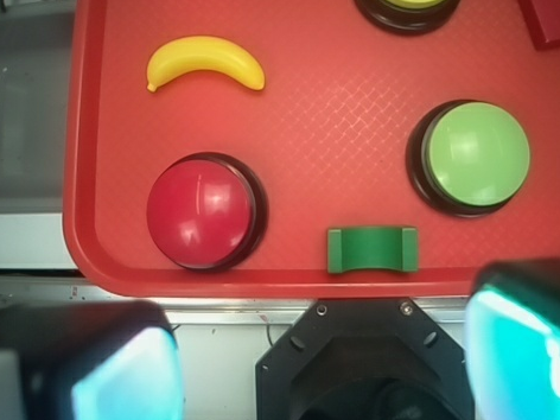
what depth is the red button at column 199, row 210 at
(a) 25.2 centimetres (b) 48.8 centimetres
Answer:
a
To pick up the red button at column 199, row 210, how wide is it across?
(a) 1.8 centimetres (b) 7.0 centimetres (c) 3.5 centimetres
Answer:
b
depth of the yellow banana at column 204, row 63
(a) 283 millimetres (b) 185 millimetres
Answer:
a
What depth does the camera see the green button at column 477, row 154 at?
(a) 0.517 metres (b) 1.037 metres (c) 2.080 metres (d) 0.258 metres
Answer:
d
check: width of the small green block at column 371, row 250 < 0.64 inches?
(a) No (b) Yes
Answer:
a
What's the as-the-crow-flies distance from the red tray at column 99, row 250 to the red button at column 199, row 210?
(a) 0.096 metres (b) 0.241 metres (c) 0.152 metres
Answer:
a
